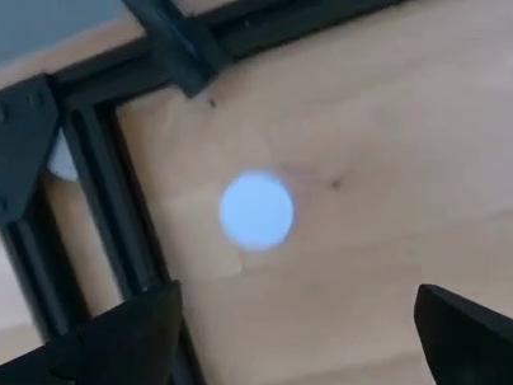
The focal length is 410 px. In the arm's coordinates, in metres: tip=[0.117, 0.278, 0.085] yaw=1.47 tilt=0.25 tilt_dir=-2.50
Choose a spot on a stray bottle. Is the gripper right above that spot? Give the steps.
Stray bottle: pixel (258, 209)
Where the gripper would land: (317, 241)
Error right in the picture ≈ -0.017 m
Error up in the picture ≈ 0.021 m
Picture right, in the arm's axes = (cos(yaw), sin(yaw)) = (cos(1.47), sin(1.47)) = (0.101, 0.995)
Picture up, in the arm's axes = (-sin(yaw), cos(yaw)) = (-0.995, 0.101)
Move = error right * picture right + error up * picture up = -0.017 * (0.101, 0.995) + 0.021 * (-0.995, 0.101) = (-0.023, -0.015) m
Goal = tip + move = (0.117, 0.278) + (-0.023, -0.015) = (0.094, 0.263) m
Length of the move = sqrt((-0.023)^2 + (-0.015)^2) = 0.027 m
Lined up (within 0.02 m)? 0.027 >= 0.02, so no
